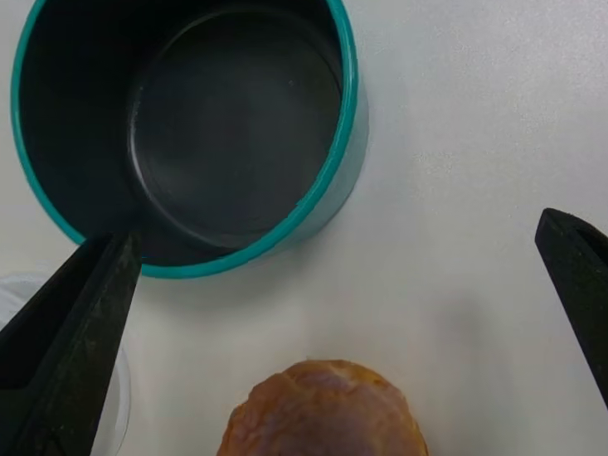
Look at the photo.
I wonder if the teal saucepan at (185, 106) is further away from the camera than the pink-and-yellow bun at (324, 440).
Yes.
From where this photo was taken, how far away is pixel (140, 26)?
Pixel (140, 26) sits about 0.215 m away.
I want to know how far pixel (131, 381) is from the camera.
0.243 m from the camera.
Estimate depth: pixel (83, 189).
Somewhere near 0.200 m.
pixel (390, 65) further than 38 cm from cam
No.
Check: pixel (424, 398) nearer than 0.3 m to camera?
Yes.
